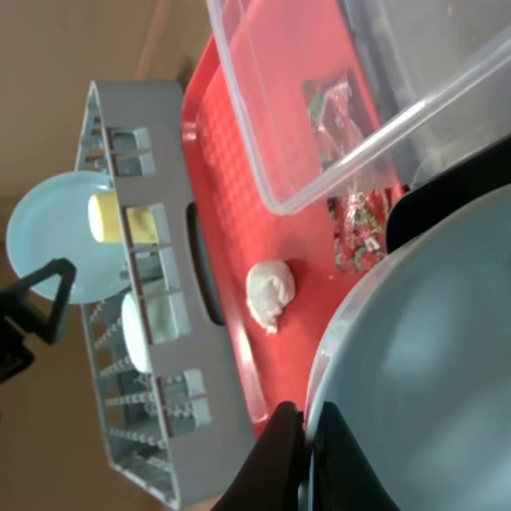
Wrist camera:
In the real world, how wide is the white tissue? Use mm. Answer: Just about 40 millimetres.
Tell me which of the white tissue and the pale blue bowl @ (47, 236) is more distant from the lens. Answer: The pale blue bowl lies farther out.
